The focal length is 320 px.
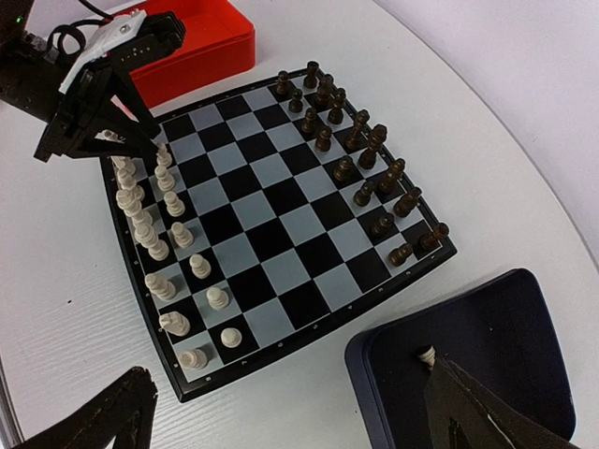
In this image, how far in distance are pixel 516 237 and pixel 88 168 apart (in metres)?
0.500

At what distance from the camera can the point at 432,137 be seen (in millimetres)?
364

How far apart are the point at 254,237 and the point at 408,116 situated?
9.97 inches

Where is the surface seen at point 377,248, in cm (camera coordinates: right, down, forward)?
(7.6, 2.1, 28.1)

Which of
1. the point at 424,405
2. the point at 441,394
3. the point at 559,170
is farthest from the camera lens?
the point at 559,170

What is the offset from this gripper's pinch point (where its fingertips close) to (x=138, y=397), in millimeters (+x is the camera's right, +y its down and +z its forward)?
(-47, 1, -12)

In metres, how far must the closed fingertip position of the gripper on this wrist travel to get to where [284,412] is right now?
0.171

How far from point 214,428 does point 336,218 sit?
212mm

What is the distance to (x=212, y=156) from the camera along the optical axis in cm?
30.7

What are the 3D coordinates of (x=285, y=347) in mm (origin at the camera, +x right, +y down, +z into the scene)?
(-5, 96, 241)

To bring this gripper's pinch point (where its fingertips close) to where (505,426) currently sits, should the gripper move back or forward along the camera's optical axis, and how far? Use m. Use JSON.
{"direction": "back", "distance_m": 0.040}

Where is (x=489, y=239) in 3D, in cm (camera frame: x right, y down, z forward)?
(21.9, 1.7, 31.3)

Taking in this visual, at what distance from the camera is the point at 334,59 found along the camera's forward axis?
41.0 cm

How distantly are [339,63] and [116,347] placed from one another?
43.2cm

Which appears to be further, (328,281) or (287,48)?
(287,48)

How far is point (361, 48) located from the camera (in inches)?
16.90

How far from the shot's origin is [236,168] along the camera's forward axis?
0.303m

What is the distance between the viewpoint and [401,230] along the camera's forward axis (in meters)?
0.290

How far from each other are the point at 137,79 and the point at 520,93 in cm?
51.9

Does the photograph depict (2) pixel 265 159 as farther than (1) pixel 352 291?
Yes

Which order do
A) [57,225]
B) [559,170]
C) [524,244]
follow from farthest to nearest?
[559,170] > [524,244] > [57,225]

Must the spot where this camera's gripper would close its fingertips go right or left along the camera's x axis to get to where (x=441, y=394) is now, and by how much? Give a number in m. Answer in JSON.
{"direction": "right", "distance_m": 0.047}

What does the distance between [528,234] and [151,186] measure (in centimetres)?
42.8

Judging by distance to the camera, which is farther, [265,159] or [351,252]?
[265,159]

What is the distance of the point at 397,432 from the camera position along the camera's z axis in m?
0.228

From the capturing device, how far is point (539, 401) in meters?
0.221

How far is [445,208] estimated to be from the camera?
1.062 feet
